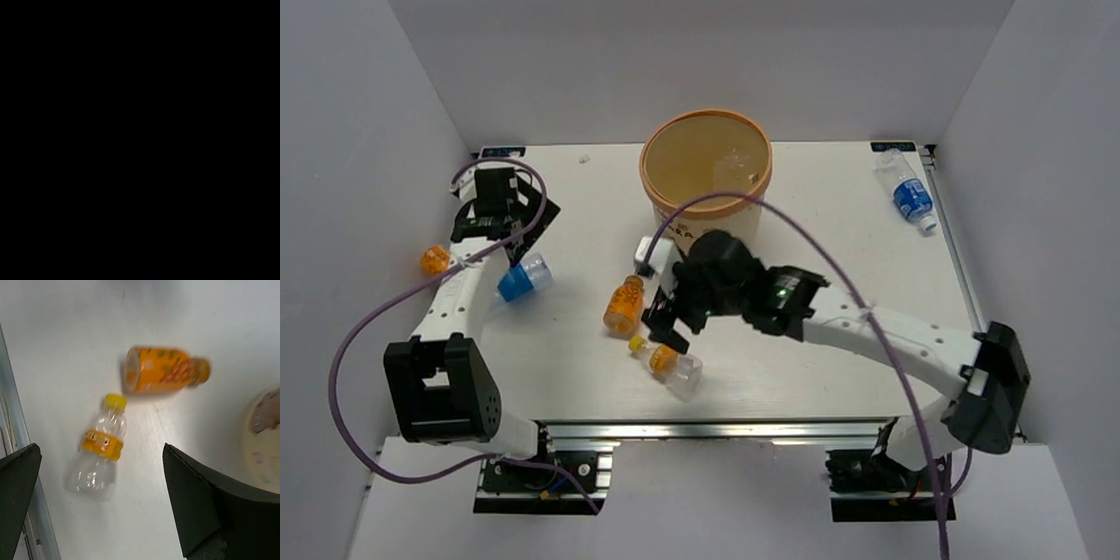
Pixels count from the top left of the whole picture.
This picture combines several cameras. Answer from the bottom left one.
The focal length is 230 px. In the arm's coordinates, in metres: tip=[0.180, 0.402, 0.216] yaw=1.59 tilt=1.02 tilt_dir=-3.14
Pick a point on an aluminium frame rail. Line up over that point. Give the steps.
Aluminium frame rail: at (6, 426)
Spot straight below the gripper: (103, 452)
Offset right in the picture ≈ -0.148 m
Offset up in the picture ≈ 0.037 m
Picture right, in the arm's axes = (cos(yaw), sin(yaw)) = (cos(1.59), sin(1.59)) = (-0.019, 1.000)
Picture up, in the arm's axes = (-sin(yaw), cos(yaw)) = (-1.000, -0.019)
Move = offset right × picture right + offset up × picture up = -0.148 × (-0.019, 1.000) + 0.037 × (-1.000, -0.019) = (-0.034, -0.149) m
Goal = tip + move = (0.180, 0.402) + (-0.034, -0.149) = (0.146, 0.253) m
Distance to move = √((-0.034)² + (-0.149)²) = 0.153 m
Lined up before moving (within 0.02 m)? 0.153 ≥ 0.02, so no
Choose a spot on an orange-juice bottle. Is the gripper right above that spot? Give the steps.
Orange-juice bottle: at (160, 370)
Spot straight below the gripper: (103, 452)
Offset right in the picture ≈ 0.070 m
Offset up in the picture ≈ 0.102 m
Picture right, in the arm's axes = (cos(yaw), sin(yaw)) = (cos(1.59), sin(1.59)) = (-0.019, 1.000)
Picture up, in the arm's axes = (-sin(yaw), cos(yaw)) = (-1.000, -0.019)
Move = offset right × picture right + offset up × picture up = 0.070 × (-0.019, 1.000) + 0.102 × (-1.000, -0.019) = (-0.103, 0.068) m
Goal = tip + move = (0.180, 0.402) + (-0.103, 0.068) = (0.077, 0.470) m
Distance to move = √((-0.103)² + 0.068²) = 0.123 m
Lined up (within 0.02 m)? 0.123 ≥ 0.02, so no
